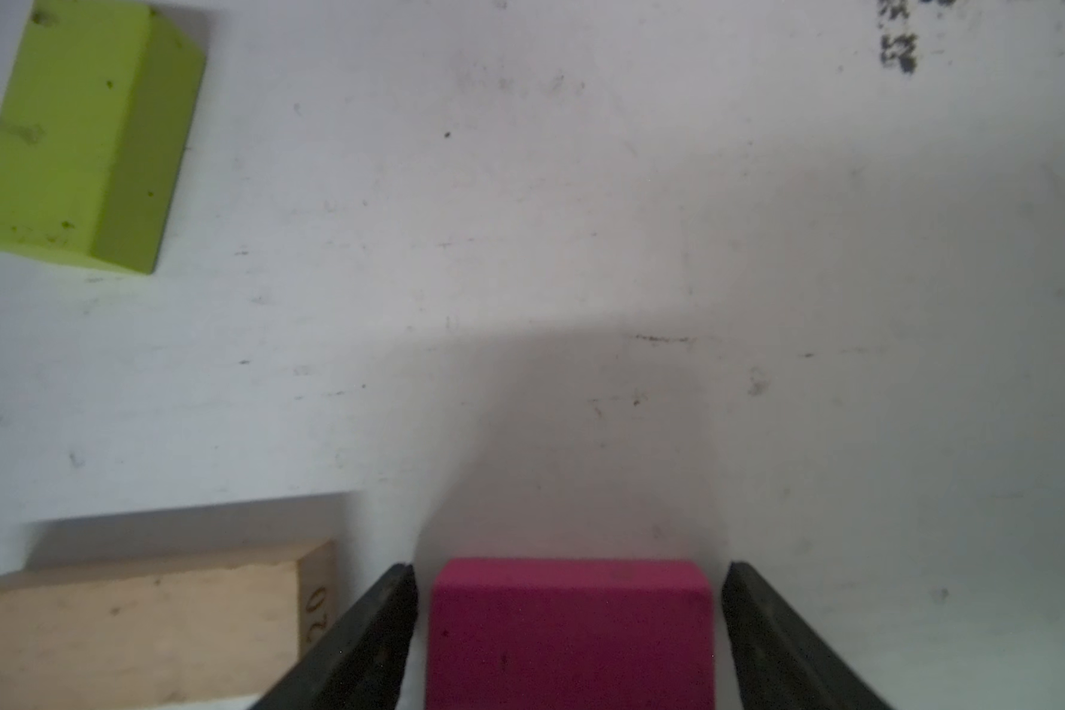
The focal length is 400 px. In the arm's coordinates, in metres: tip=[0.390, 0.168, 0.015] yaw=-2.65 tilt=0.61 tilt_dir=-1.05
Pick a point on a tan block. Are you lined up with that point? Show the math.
Tan block: at (155, 635)
Where the gripper would land if lowered straight down: (573, 585)
Gap right in the picture ≈ -0.087 m
Gap up in the picture ≈ -0.007 m
Picture right, in the arm's axes = (cos(yaw), sin(yaw)) = (cos(-2.65), sin(-2.65)) = (-0.882, -0.472)
Picture up, in the arm's axes = (-sin(yaw), cos(yaw)) = (0.472, -0.882)
Move = gap right · picture right + gap up · picture up = -0.087 · (-0.882, -0.472) + (-0.007) · (0.472, -0.882) = (0.073, 0.047) m
New position = tip + move = (0.390, 0.168) + (0.073, 0.047) = (0.463, 0.215) m
Length of the move = √(0.073² + 0.047²) = 0.087 m
Lined up (within 0.02 m)? 0.087 ≥ 0.02, so no
